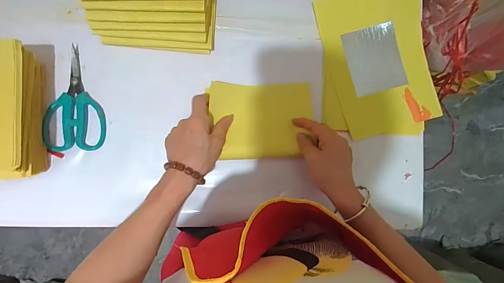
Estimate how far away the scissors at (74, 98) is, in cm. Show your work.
Edges: (72, 43), (72, 147)
Actual span parallel to the image plane ≈ 15.2 cm
Span in pixels = 147 - 43 = 104 px
Focal length ≈ 270 px
Distance = focal length × actual span / span in pixels = 270 × 15.2 / 104 = 39.5 cm
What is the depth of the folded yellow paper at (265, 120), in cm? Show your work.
Edges: (208, 110), (312, 110)
Actual span parallel to the image plane ≈ 15.6 cm
Span in pixels = 312 - 208 = 104 px
Distance = focal length × actual span / span in pixels = 270 × 15.6 / 104 = 40.5 cm
